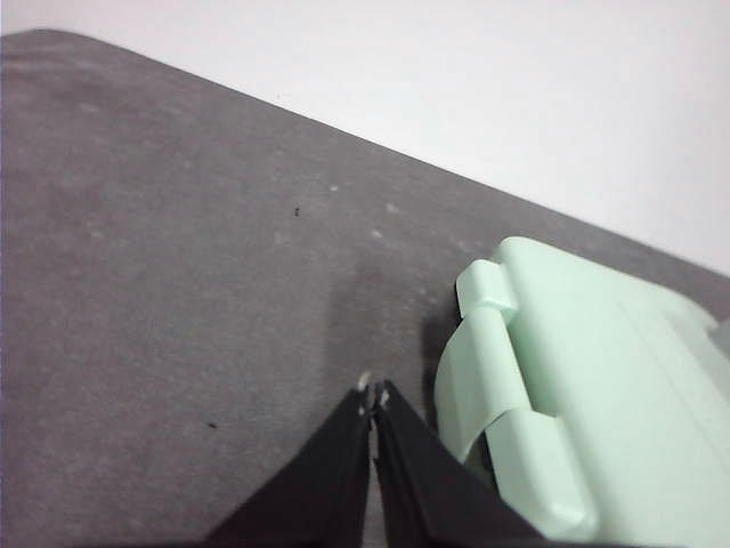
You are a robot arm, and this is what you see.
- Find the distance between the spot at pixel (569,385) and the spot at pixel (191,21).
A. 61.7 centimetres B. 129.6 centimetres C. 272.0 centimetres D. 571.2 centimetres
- A
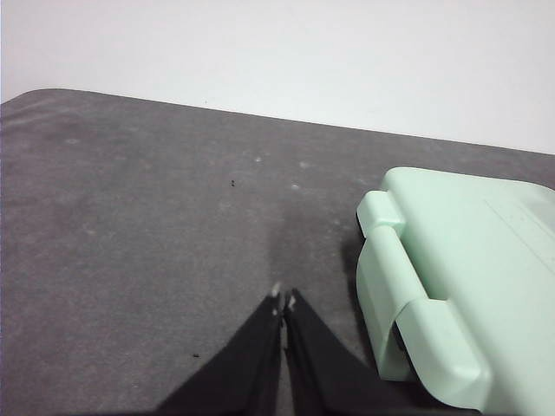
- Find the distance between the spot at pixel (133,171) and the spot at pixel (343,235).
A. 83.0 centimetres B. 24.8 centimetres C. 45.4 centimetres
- B
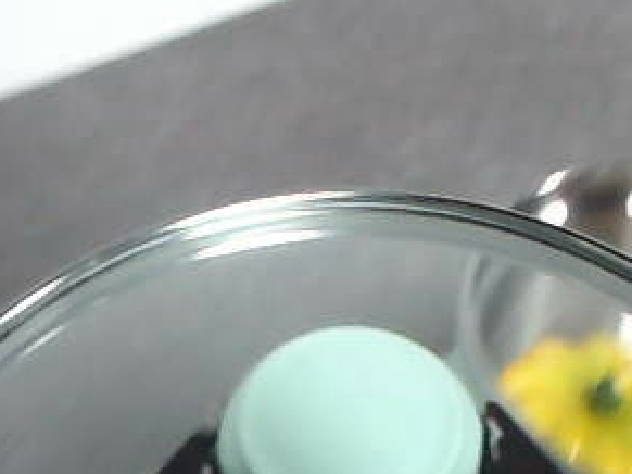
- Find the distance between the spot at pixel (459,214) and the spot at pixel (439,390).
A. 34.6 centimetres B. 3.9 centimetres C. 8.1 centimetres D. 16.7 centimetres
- C
